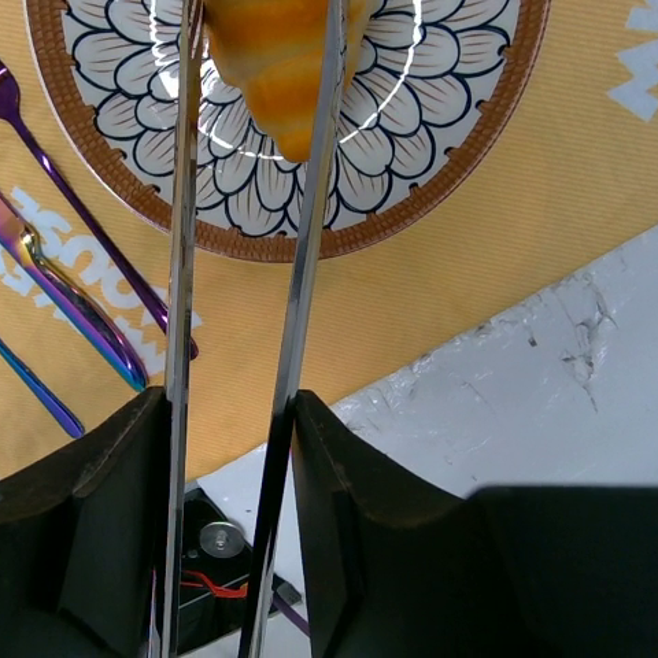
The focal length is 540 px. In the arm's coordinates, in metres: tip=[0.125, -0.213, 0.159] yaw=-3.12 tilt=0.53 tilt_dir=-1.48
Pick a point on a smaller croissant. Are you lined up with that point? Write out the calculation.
Smaller croissant: at (266, 41)
Where the gripper would land: (252, 275)
Gap right in the image ≈ 0.007 m
Gap up in the image ≈ 0.100 m
Image right, in the arm's axes = (cos(yaw), sin(yaw)) = (cos(-3.12), sin(-3.12)) = (-1.000, -0.022)
Image up, in the arm's axes = (-sin(yaw), cos(yaw)) = (0.022, -1.000)
Move = gap right * image right + gap up * image up = 0.007 * (-1.000, -0.022) + 0.100 * (0.022, -1.000) = (-0.005, -0.100) m
Goal = tip + move = (0.125, -0.213) + (-0.005, -0.100) = (0.120, -0.313) m
Distance to move = sqrt((-0.005)^2 + (-0.100)^2) = 0.100 m
Lined up (within 0.02 m)? 0.100 >= 0.02, so no
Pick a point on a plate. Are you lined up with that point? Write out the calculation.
Plate: at (443, 69)
Where the gripper would land: (252, 275)
Gap right in the image ≈ 0.082 m
Gap up in the image ≈ 0.097 m
Image right, in the arm's axes = (cos(yaw), sin(yaw)) = (cos(-3.12), sin(-3.12)) = (-1.000, -0.022)
Image up, in the arm's axes = (-sin(yaw), cos(yaw)) = (0.022, -1.000)
Move = gap right * image right + gap up * image up = 0.082 * (-1.000, -0.022) + 0.097 * (0.022, -1.000) = (-0.080, -0.099) m
Goal = tip + move = (0.125, -0.213) + (-0.080, -0.099) = (0.045, -0.312) m
Distance to move = sqrt((-0.080)^2 + (-0.099)^2) = 0.127 m
Lined up (within 0.02 m)? 0.127 >= 0.02, so no
